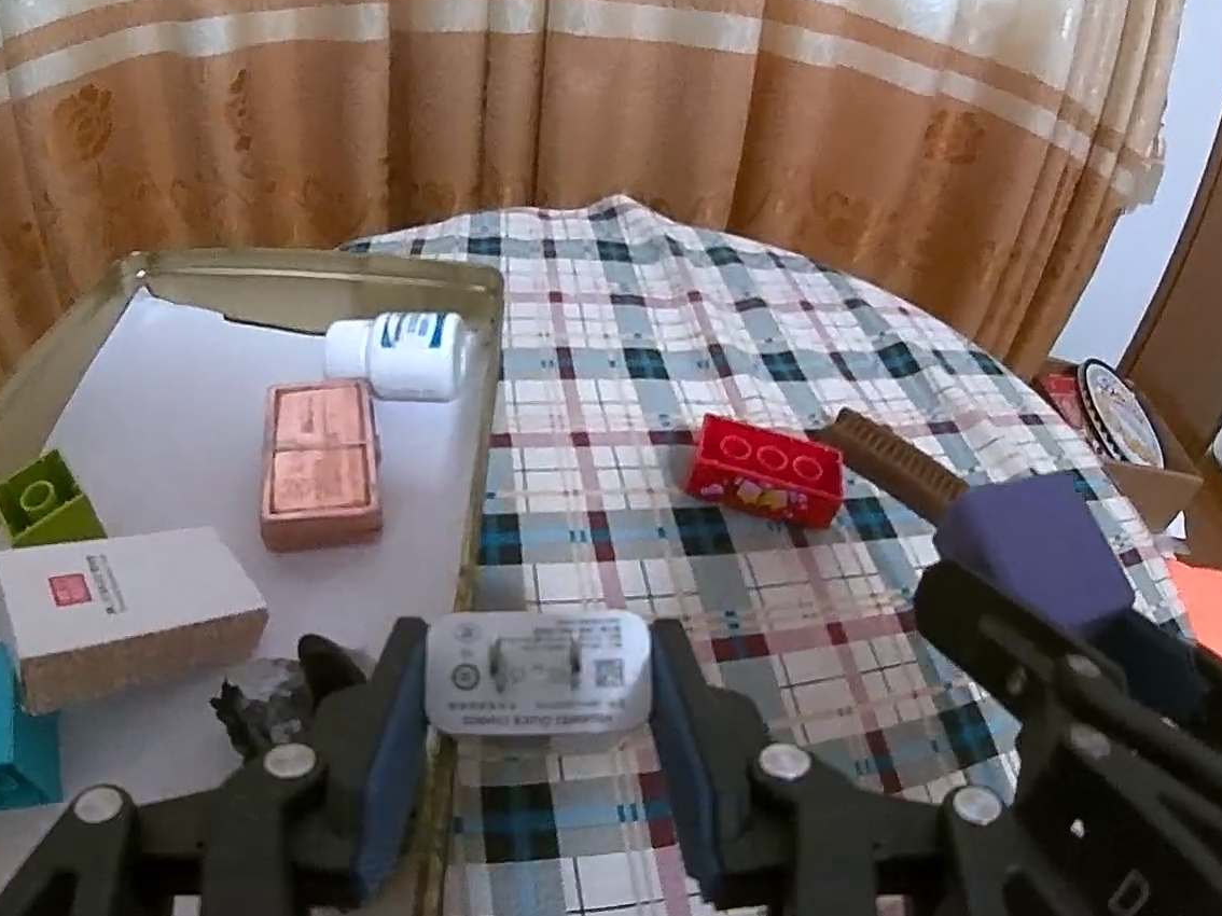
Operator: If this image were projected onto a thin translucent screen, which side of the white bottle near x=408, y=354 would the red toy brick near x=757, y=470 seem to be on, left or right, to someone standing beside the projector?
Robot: Right
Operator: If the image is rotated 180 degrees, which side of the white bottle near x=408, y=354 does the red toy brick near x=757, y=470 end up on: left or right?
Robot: Left
